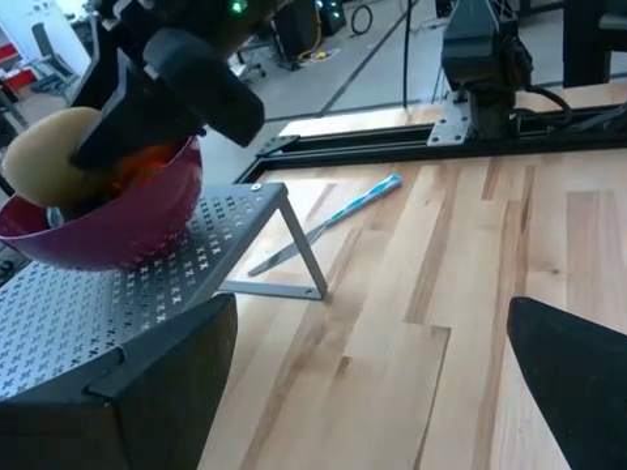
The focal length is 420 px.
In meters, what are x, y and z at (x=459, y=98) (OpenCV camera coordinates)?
(0.216, -0.202, 0.615)

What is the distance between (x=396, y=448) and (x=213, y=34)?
298mm

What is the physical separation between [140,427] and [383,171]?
1.807 feet

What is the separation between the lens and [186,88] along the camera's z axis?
0.663ft

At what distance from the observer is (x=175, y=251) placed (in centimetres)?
33.0

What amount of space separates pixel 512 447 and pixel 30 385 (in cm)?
30.5

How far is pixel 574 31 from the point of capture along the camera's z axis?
0.654 metres

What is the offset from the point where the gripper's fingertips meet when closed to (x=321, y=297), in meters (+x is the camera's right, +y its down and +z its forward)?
(-0.007, 0.043, 0.323)

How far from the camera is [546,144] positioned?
0.496m

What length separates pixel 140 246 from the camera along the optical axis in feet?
0.944

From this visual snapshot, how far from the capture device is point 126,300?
29.9 centimetres

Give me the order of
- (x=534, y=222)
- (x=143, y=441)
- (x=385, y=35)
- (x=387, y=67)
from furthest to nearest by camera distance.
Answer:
(x=385, y=35)
(x=387, y=67)
(x=534, y=222)
(x=143, y=441)

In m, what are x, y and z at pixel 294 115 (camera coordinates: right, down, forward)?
(-0.139, -0.899, 3.202)

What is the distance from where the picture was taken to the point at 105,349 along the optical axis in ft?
0.870

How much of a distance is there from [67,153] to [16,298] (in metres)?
0.168

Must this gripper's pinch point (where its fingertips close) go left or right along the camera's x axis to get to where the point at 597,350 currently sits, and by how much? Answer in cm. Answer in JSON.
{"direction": "right", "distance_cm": 3.5}

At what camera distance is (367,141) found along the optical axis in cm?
65.4

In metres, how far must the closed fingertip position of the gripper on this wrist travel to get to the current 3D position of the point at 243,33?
0.225

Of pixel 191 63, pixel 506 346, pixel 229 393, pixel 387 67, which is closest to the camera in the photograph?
pixel 191 63

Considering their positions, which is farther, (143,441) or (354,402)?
(354,402)

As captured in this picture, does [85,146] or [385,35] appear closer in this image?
[85,146]

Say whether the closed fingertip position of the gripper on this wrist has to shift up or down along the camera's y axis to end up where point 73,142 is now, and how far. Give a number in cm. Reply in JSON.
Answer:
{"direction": "up", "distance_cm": 7.5}

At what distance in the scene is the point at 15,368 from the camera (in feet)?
0.923

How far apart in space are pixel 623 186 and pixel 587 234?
85mm

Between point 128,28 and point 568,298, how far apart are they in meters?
0.384

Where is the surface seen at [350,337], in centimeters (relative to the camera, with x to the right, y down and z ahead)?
(3.4, 9.3, 38.3)
